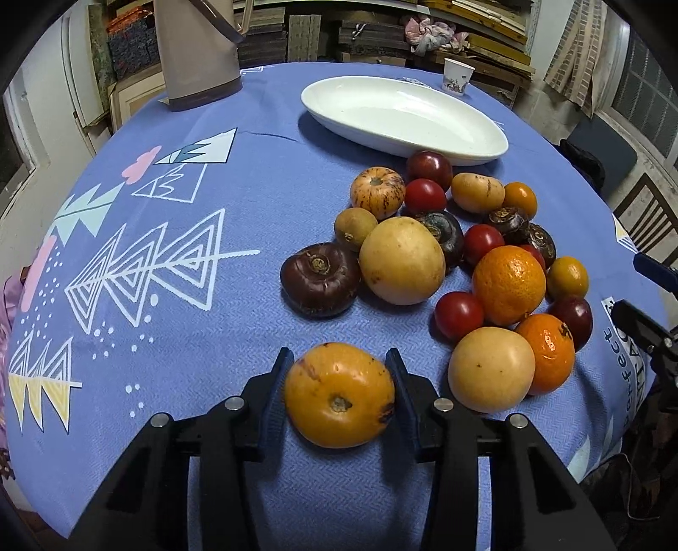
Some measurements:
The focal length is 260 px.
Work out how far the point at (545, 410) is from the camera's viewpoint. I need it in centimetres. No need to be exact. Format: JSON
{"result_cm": 11}
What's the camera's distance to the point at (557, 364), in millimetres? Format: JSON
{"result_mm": 93}
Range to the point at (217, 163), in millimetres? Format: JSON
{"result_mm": 221}
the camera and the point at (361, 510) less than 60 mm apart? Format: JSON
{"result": false}
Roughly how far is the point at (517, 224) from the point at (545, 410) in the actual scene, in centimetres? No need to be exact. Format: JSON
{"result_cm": 13}
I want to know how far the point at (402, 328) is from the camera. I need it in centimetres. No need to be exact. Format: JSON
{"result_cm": 14}
